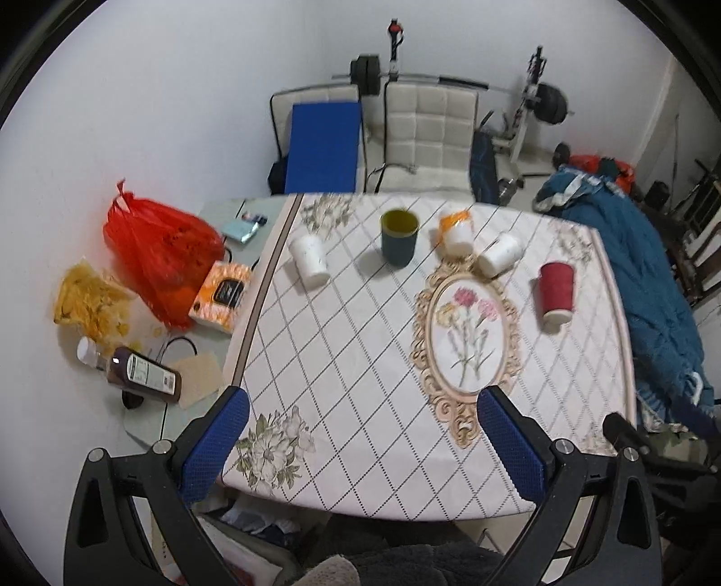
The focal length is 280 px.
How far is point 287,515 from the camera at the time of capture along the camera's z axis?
0.841 metres

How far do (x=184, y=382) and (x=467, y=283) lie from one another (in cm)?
61.7

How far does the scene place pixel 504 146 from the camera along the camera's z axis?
1.786 meters

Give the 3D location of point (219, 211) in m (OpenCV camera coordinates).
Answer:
(-0.414, -0.275, 0.692)

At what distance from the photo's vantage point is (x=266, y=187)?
1.102m

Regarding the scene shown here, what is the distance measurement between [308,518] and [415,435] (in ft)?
2.881

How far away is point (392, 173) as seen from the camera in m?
1.147

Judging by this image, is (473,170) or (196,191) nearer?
(196,191)

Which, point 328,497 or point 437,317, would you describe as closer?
point 328,497

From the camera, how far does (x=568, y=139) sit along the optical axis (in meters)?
1.625

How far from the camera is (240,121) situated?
783mm

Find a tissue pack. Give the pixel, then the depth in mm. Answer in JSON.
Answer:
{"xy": [221, 295], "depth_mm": 493}

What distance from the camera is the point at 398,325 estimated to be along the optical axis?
49.9 cm

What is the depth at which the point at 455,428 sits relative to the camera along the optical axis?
408 mm

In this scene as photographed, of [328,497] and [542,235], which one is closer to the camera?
[328,497]

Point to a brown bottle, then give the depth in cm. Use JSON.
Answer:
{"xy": [134, 369], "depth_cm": 33.8}

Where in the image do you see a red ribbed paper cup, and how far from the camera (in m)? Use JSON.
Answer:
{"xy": [555, 292], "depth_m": 0.441}

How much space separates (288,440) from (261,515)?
2.336 feet

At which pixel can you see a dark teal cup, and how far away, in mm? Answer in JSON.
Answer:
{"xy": [399, 236], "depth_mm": 467}

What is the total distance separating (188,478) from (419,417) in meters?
0.410

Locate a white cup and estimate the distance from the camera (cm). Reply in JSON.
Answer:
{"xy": [308, 258], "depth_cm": 51.0}

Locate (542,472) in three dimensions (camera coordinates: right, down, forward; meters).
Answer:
(0.057, 0.052, 0.062)

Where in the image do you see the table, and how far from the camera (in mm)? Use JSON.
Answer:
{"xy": [360, 360], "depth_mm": 475}
